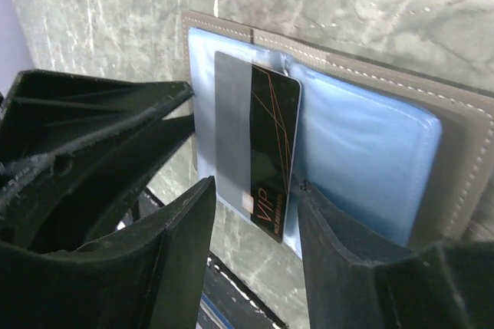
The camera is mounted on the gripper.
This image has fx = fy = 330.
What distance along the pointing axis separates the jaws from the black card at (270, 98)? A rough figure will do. 2 cm
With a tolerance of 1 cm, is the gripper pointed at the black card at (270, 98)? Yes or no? no
